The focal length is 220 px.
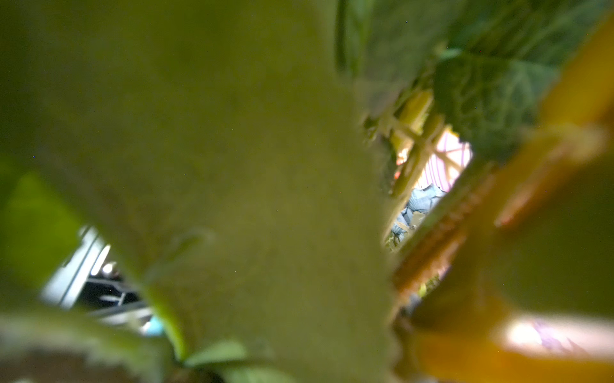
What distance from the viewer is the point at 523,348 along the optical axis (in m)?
0.071

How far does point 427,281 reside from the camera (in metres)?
0.057

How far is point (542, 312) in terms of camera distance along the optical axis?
0.042m
